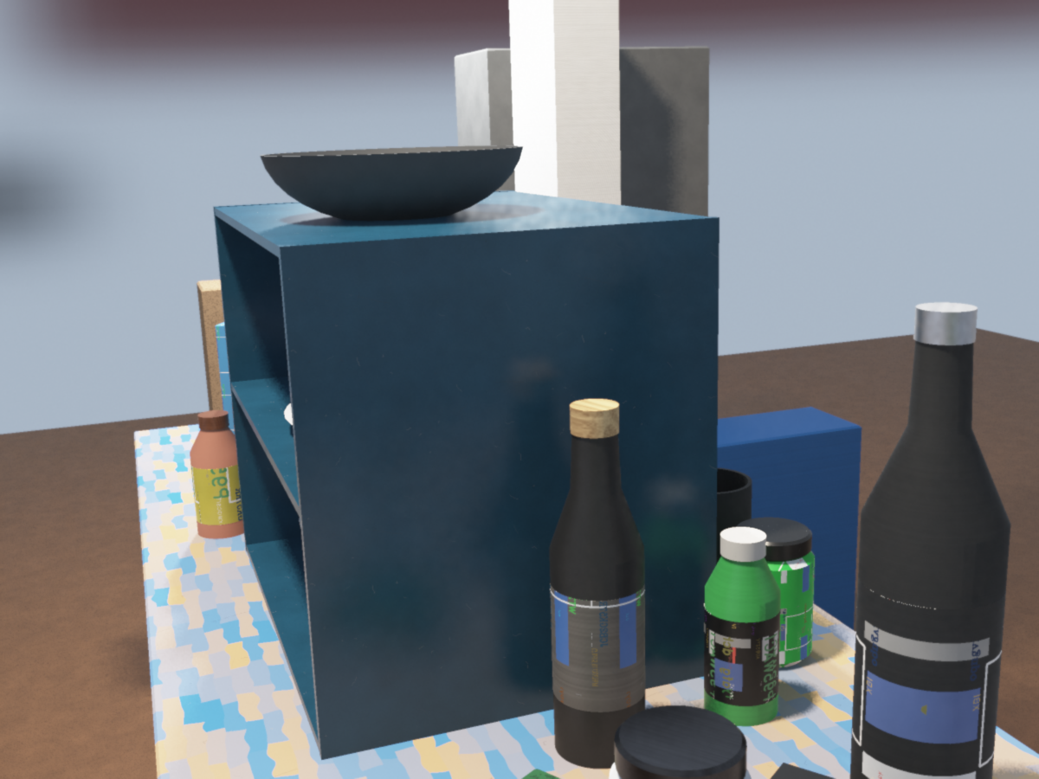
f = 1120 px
What's the camera's distance to the bottle at x=216, y=478? Roughly is fine. Tell me briefly. Somewhere near 112 centimeters.
Find the real distance, not the image one, between the bottle at x=216, y=478 and the bowl at x=393, y=179. Roughly is fine. Tell me briefly. 48 centimeters
depth from camera for the spot at pixel x=666, y=715
Roughly is fine. Answer in a sentence. It's 49 centimeters away.
Out of the spot at pixel x=760, y=352 and the bowl at x=393, y=179, which is closer in? Answer in a sentence. That would be the bowl at x=393, y=179.
Next: depth of the spot at pixel x=749, y=706 minus depth of the spot at pixel x=704, y=775. Roughly is fine. Tell me briefly. 30 centimeters, approximately.
Give me the range from the camera to the spot at pixel x=761, y=660. Roughly is fine. Answer in a sentence. I'd estimate 75 centimeters.
The spot at pixel x=390, y=212 is how far from the camera? Roughly is fine. Tell me briefly. 80 centimeters.
